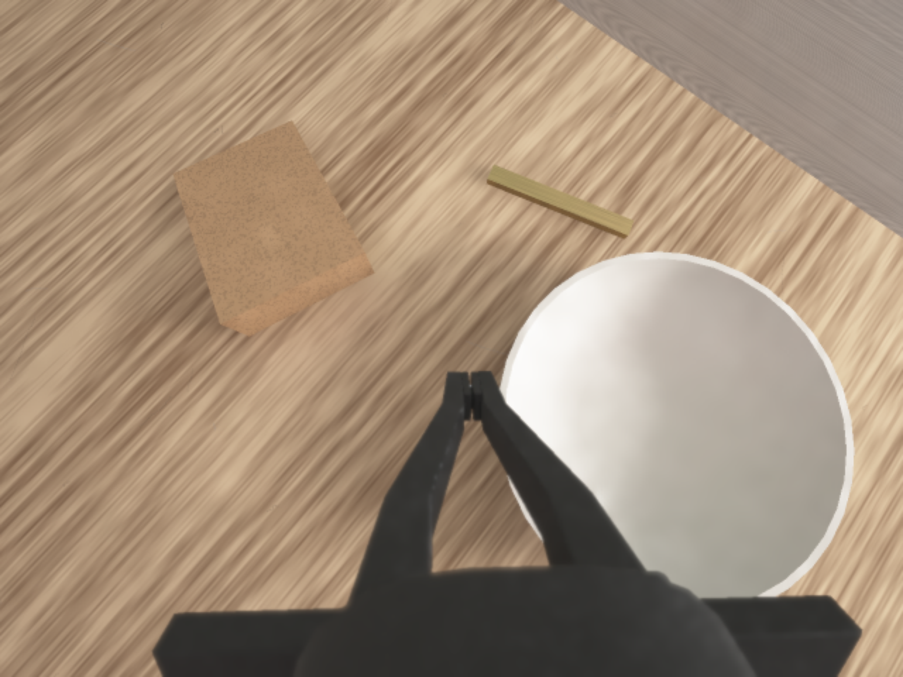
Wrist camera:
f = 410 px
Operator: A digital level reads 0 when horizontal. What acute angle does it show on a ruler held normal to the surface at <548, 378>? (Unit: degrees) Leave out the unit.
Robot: 59
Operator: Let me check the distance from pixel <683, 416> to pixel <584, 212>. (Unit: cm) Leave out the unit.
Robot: 11
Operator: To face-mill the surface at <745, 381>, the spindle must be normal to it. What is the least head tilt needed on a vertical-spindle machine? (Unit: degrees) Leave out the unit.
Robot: 38
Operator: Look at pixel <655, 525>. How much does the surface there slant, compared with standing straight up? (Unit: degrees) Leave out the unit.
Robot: 61
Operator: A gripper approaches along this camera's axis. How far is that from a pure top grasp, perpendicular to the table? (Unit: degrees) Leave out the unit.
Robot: 11
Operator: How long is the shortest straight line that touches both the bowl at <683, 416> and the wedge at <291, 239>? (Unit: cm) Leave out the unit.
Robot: 8
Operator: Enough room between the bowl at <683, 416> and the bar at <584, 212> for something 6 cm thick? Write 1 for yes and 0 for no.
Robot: 0
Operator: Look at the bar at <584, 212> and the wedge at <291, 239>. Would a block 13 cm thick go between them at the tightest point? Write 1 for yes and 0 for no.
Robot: 0
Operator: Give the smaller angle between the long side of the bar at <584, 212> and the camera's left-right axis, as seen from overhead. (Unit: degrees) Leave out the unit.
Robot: 23
